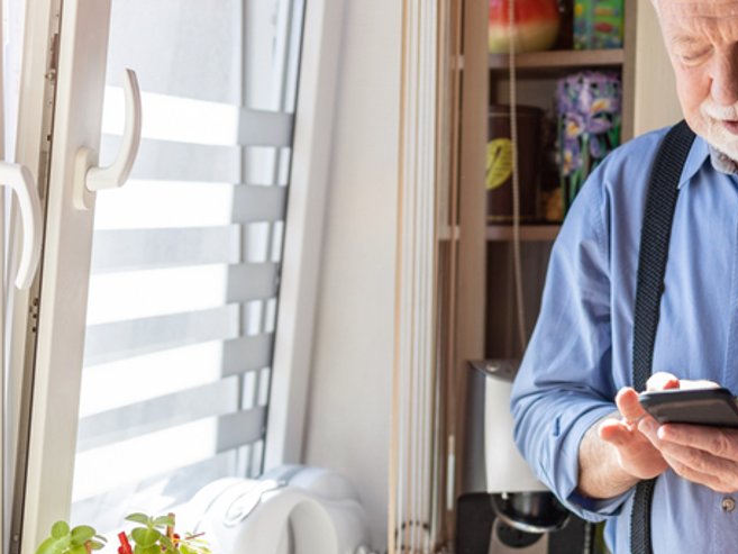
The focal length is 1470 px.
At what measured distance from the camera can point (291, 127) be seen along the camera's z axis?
8.24ft

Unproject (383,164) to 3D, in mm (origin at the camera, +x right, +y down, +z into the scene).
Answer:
(26, -190, 2528)

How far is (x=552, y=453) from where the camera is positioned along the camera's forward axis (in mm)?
1657

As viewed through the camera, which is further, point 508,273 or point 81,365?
point 508,273

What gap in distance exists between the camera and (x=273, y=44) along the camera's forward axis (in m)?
2.46

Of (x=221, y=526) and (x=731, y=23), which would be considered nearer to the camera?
(x=731, y=23)

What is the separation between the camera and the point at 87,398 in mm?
2018

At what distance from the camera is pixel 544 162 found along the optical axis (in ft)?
7.86

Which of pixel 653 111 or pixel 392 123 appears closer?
pixel 653 111

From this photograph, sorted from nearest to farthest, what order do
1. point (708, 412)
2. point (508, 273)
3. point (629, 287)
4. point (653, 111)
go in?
point (708, 412)
point (629, 287)
point (653, 111)
point (508, 273)

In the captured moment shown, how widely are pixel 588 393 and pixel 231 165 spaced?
865 mm

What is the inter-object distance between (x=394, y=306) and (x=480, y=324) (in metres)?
0.23

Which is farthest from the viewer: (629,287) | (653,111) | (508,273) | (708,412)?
(508,273)

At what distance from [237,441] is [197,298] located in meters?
0.28

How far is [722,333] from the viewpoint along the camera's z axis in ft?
5.26

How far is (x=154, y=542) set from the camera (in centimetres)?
162

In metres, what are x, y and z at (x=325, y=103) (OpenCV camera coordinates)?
(-0.07, -0.29, 2.51)

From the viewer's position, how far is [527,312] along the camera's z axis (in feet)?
8.26

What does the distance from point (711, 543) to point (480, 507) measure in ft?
2.24

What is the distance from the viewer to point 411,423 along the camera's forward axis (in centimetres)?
228

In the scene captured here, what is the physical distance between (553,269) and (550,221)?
632 mm

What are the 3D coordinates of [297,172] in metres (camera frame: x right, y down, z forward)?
(-0.12, -0.17, 2.50)

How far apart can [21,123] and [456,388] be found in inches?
37.0
